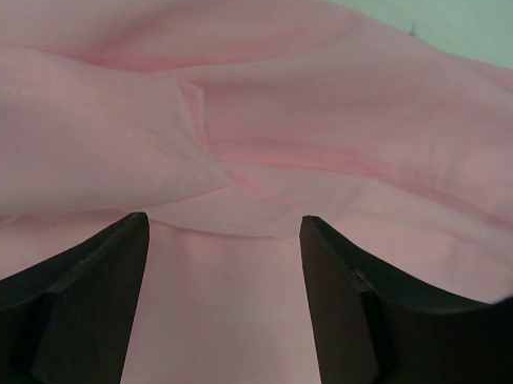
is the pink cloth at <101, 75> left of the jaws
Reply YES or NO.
YES
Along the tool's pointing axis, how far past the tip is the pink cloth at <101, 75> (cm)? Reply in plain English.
The approach-axis offset between the TCP and the pink cloth at <101, 75> is 6.6cm.
